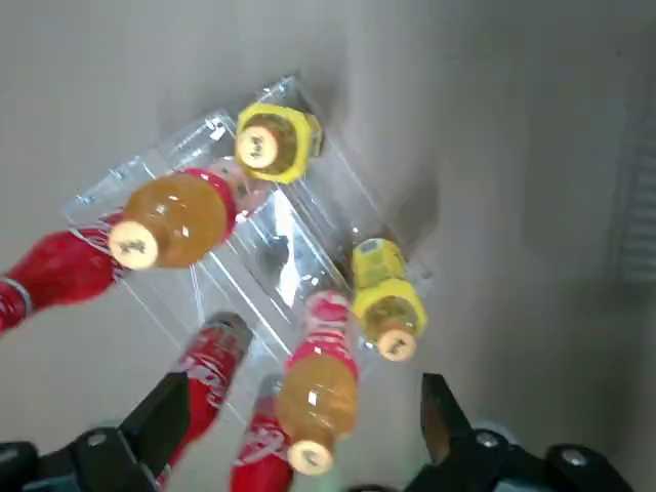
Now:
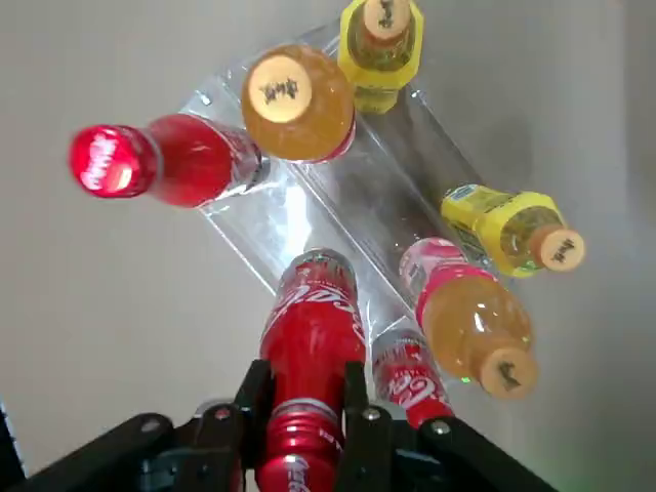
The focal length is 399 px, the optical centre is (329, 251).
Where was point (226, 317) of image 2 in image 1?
[157, 325]
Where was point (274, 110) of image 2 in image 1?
[129, 260]
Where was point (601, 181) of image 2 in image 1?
[496, 245]
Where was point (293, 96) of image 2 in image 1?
[143, 252]
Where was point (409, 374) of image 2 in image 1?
[264, 427]
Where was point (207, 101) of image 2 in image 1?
[119, 175]
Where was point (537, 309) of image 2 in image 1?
[432, 345]
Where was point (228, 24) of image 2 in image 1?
[166, 64]
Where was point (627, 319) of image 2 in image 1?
[508, 361]
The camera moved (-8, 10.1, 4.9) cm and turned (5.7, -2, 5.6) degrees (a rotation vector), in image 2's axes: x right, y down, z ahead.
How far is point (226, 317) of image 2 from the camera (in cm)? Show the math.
Same point in image 1: (157, 325)
Lens distortion: small
Corrected for the turn = (157, 325) rotated by (-5.7, 2, -5.6) degrees = (179, 382)
Disparity in y = 382 − 317 = 65 px
Pixels from centre = 382 − 251 = 131 px
Depth = (focal length × move down − pixels from centre × move ahead) ÷ disparity = (399 × 10.1 − 131 × 4.9) ÷ 65 = (4029.9 − 641.9) ÷ 65 = 3388 ÷ 65 = 52.1 cm
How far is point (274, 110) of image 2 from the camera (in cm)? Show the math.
Same point in image 1: (129, 260)
Lens distortion: small
Corrected for the turn = (129, 260) rotated by (-5.7, 2, -5.6) degrees = (148, 318)
Disparity in y = 318 − 110 = 208 px
Pixels from centre = 318 − 251 = 67 px
Depth = (focal length × move down − pixels from centre × move ahead) ÷ disparity = (399 × 10.1 − 67 × 4.9) ÷ 208 = (4029.9 − 328.3) ÷ 208 = 3701.6 ÷ 208 = 17.8 cm
